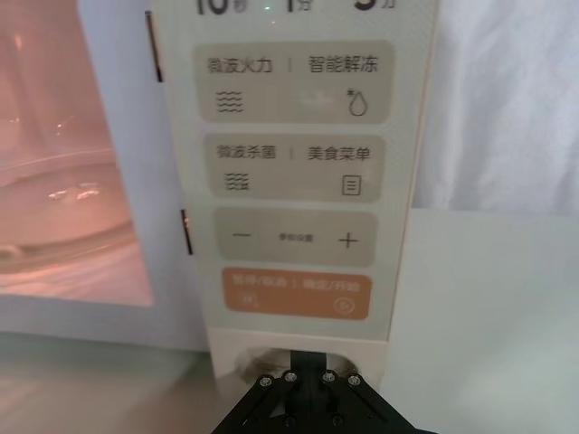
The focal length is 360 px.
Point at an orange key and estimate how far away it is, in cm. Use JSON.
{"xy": [296, 294], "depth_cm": 14.3}
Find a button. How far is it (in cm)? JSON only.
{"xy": [270, 363], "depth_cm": 16.6}
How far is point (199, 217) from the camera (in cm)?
13.2
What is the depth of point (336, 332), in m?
0.150
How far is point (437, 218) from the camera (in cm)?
37.6
